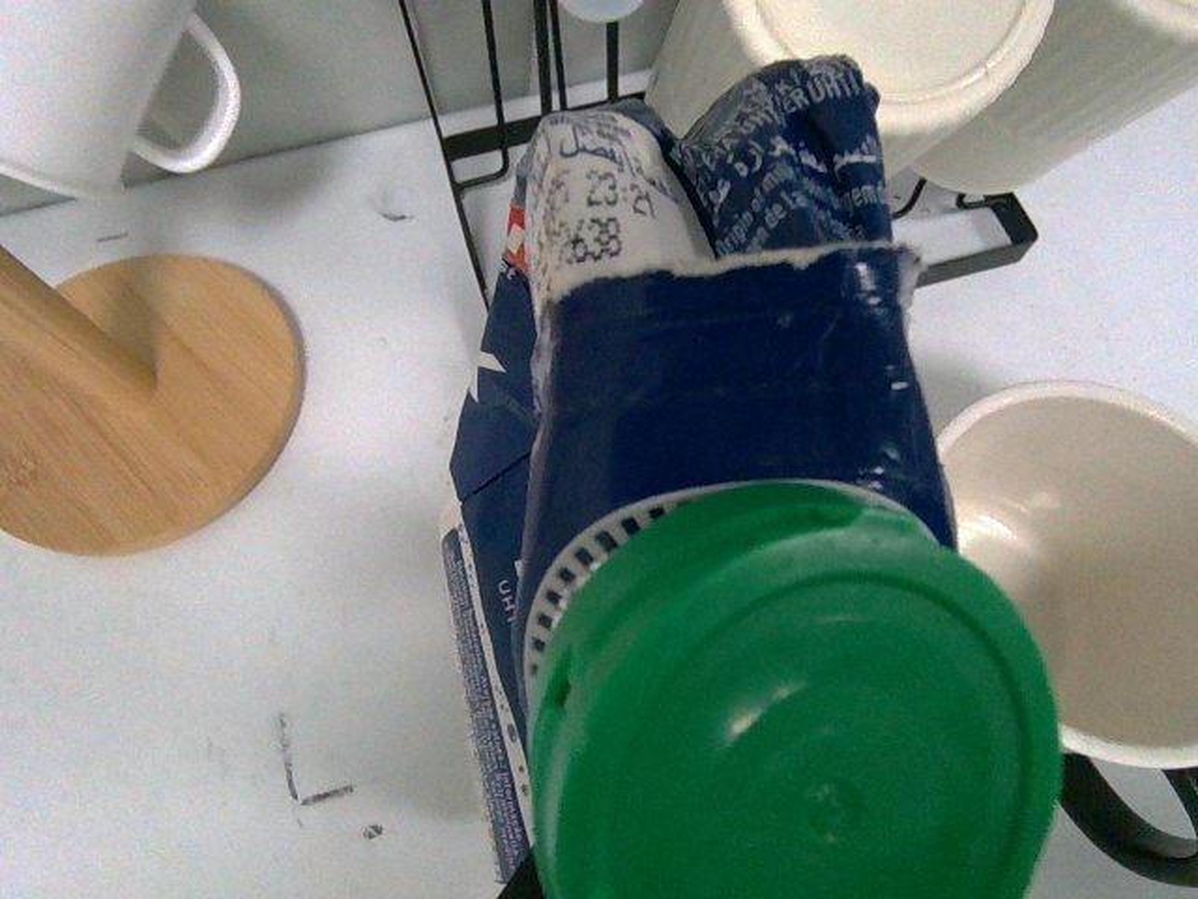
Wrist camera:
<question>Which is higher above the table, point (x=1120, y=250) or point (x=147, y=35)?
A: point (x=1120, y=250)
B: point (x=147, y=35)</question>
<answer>B</answer>
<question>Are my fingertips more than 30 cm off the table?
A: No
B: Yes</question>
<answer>A</answer>
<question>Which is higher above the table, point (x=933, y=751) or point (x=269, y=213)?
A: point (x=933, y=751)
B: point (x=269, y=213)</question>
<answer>A</answer>
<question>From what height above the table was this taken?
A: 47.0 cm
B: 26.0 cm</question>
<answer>B</answer>
